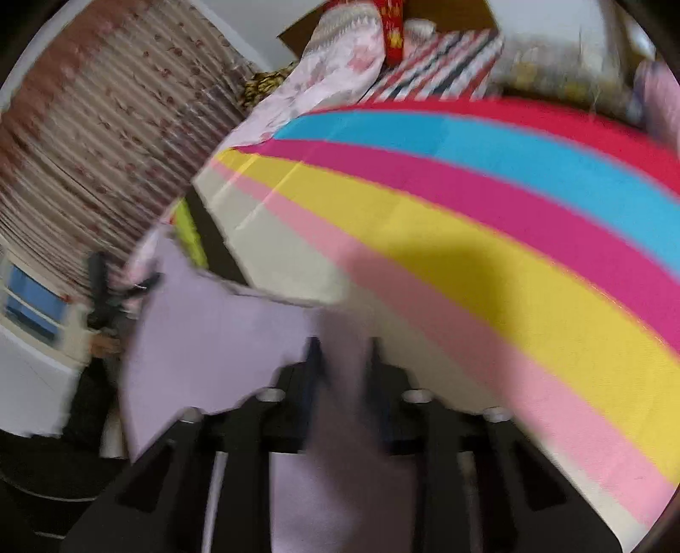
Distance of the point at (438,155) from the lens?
7.0 inches.
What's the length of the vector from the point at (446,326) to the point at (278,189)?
9.6 inches.
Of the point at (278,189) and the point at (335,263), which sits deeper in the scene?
The point at (278,189).
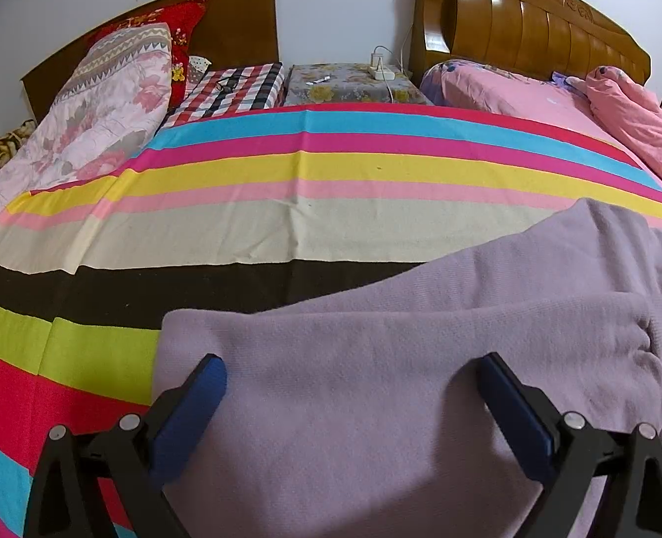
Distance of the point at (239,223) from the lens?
7.4 inches.
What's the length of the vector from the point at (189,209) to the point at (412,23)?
55.3 inches.
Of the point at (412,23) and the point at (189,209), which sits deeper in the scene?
The point at (412,23).
